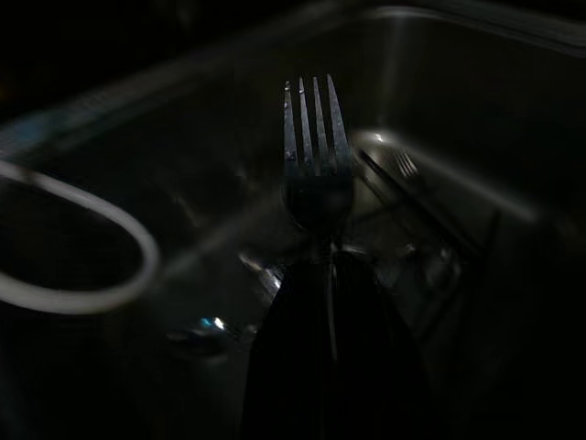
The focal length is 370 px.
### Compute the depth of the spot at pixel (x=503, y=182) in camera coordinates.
about 0.468 m

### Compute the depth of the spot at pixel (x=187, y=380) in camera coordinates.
about 0.349 m

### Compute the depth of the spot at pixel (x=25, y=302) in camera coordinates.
about 0.168 m

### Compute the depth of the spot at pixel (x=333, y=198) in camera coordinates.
about 0.117 m

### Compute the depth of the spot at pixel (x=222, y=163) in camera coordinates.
about 0.414 m

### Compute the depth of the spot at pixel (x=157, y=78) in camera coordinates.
about 0.329 m

